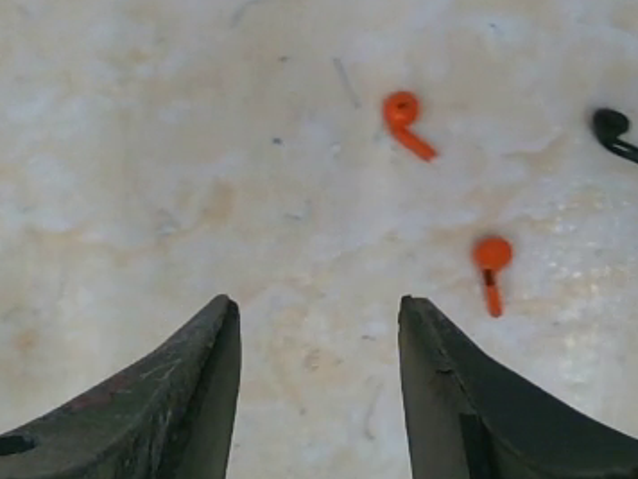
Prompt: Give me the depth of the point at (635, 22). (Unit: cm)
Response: It's 28.0 cm away.

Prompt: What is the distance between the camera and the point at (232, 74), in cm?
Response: 30.7 cm from the camera.

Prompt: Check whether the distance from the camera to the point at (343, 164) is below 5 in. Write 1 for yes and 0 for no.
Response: 0

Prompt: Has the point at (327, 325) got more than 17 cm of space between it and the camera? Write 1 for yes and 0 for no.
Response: 1

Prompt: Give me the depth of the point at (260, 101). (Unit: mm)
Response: The point at (260, 101) sits about 306 mm away.

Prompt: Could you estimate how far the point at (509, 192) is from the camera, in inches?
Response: Around 11.5 in.

